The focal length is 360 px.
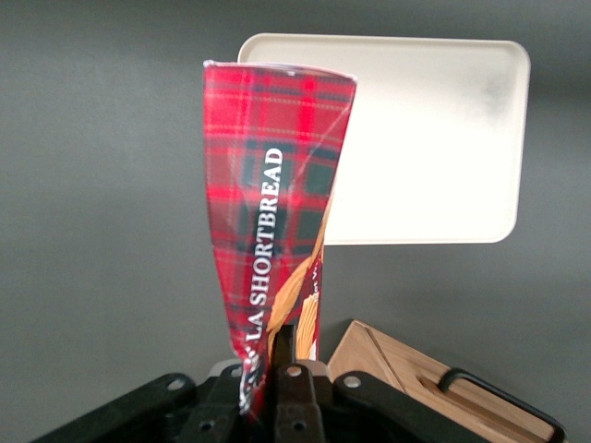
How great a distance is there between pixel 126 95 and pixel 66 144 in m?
0.099

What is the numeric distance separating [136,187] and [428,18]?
1.425ft

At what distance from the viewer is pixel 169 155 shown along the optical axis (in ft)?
1.514

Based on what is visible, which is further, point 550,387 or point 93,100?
point 550,387

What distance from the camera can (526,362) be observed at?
0.535 m

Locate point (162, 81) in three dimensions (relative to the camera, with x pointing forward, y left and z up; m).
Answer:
(0.447, 0.171, 0.181)

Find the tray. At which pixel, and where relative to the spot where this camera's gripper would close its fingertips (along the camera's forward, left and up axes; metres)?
(433, 138), offset (0.312, -0.192, 0.169)

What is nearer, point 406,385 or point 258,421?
point 258,421

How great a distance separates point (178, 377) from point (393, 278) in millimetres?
431

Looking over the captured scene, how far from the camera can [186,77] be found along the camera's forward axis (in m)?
0.448

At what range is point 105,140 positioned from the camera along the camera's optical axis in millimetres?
454

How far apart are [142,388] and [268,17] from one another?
1.492ft

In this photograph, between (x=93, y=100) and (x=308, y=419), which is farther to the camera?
(x=93, y=100)

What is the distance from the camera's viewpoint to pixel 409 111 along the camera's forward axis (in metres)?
0.468

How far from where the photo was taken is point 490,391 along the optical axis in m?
0.408

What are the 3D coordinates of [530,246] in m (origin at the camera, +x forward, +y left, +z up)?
(0.508, -0.332, -0.029)

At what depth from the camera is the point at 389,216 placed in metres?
0.488

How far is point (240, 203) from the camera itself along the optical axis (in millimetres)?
100
